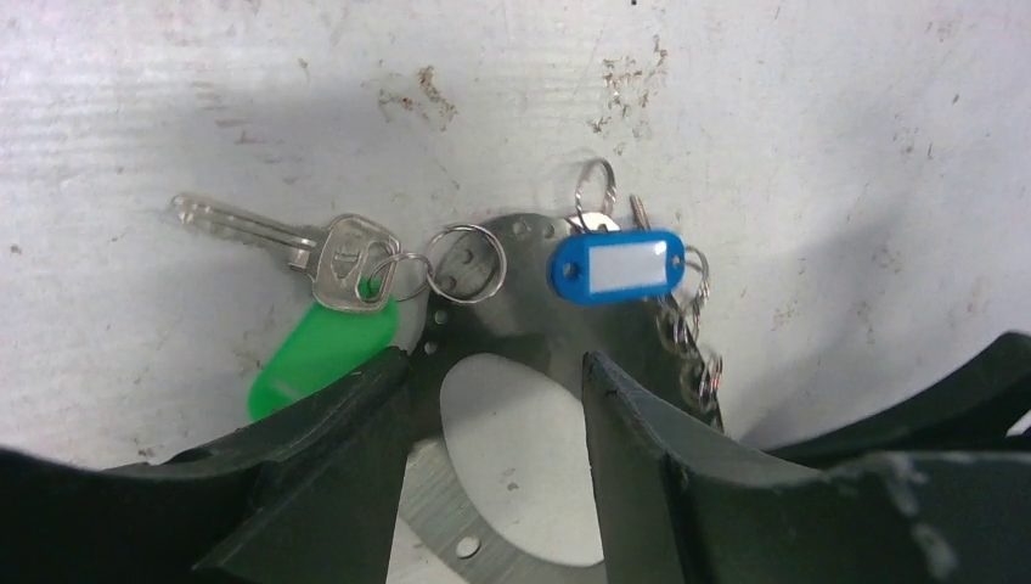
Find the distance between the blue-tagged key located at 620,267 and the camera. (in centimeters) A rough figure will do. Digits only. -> 17
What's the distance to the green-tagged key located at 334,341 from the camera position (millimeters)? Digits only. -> 142
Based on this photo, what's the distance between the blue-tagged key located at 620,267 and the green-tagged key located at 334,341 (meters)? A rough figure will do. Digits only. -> 0.09
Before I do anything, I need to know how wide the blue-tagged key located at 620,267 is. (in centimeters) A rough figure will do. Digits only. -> 2
